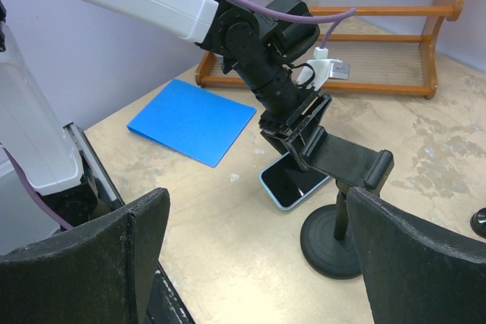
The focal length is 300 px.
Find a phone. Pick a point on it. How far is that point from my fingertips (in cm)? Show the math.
Where the fingertips would meet: at (257, 193), depth ~ 15.0 cm
Phone: at (289, 183), depth ~ 50.1 cm
Forward = object depth - fingertip depth = 50.1 - 15.0 = 35.1 cm
Right of the fingertips ~ 4.8 cm
Down from the fingertips ~ 2.0 cm
Distance = sqrt(forward**2 + right**2 + down**2) = sqrt(35.1**2 + 4.8**2 + 2.0**2) = 35.5 cm
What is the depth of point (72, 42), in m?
0.580
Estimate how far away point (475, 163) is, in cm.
49.2
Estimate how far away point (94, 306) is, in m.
0.082
